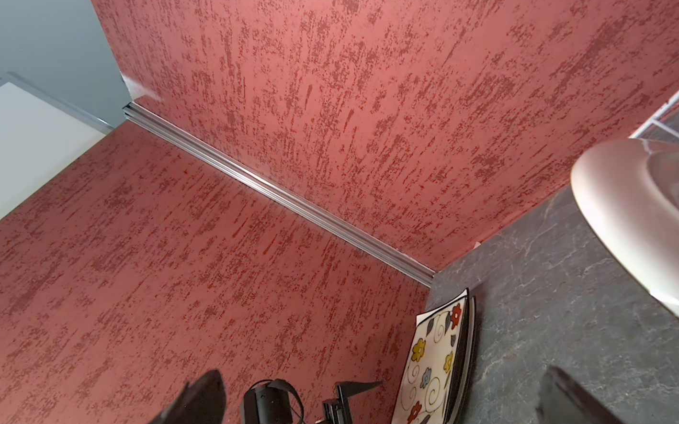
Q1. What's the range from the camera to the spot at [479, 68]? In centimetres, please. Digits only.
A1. 44.7

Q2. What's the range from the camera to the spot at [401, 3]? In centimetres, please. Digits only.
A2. 42.9

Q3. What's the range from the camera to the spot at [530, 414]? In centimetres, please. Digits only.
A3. 37.3

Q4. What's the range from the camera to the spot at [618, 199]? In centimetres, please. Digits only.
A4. 15.7

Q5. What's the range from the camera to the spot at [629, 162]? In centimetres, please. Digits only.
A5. 18.1

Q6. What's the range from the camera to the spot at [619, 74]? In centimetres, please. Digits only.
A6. 37.5

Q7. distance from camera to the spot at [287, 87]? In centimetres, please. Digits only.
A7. 63.9

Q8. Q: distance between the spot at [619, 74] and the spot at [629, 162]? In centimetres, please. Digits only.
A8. 30.0

